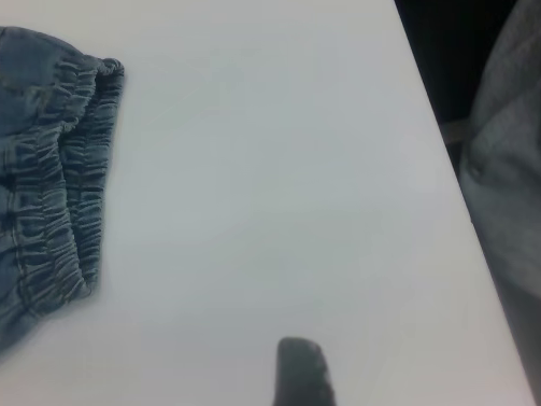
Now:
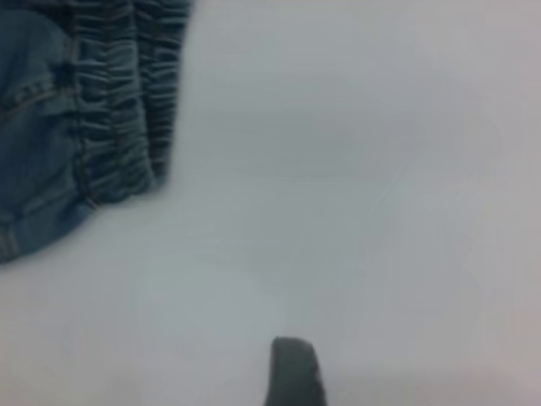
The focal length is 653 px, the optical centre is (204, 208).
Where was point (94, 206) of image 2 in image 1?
[36, 315]
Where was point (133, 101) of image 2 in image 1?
[65, 229]
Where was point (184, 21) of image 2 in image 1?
[104, 171]
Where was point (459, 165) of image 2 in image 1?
[329, 238]
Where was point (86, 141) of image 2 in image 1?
[27, 266]
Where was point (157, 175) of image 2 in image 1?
[88, 281]
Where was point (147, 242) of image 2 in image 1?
[85, 340]
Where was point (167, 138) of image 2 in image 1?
[95, 255]
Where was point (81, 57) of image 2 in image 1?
[21, 205]
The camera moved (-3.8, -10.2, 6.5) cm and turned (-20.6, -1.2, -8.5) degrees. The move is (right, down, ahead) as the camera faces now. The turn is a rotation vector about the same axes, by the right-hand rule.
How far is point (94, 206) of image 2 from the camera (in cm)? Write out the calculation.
In image 1: (36, 315)
Lens distortion: small
Without the rotation = (36, 315) rotated by (20.6, 1.2, 8.5) degrees = (52, 53)
Parallax in y = 53 − 206 = -153 px
Pixels from centre = 53 − 208 = -155 px
Depth = (focal length × move down − pixels from centre × move ahead) / parallax = (653 × (-10.2) − (-155) × 6.5) / (-153) = (-6660.6 − (-1007.5)) / (-153) = -5653.1 / (-153) = 36.9 cm
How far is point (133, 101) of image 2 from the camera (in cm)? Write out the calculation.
In image 1: (65, 229)
Lens distortion: small
Without the rotation = (65, 229) rotated by (20.6, 1.2, 8.5) degrees = (88, -34)
Parallax in y = -34 − 101 = -135 px
Pixels from centre = -34 − 208 = -242 px
Depth = (focal length × move down − pixels from centre × move ahead) / parallax = (653 × (-10.2) − (-242) × 6.5) / (-135) = (-6660.6 − (-1573)) / (-135) = -5087.6 / (-135) = 37.7 cm
